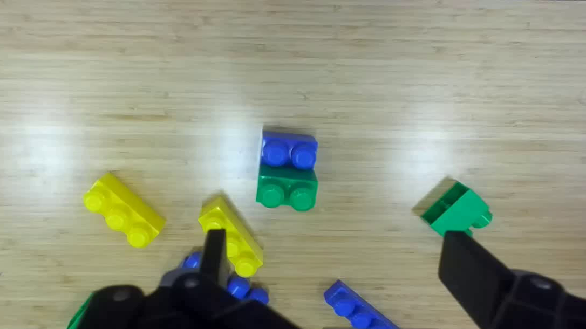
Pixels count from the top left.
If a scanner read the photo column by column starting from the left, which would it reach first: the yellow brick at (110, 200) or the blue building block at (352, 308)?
the yellow brick

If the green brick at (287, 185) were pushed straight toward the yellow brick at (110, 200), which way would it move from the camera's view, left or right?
left

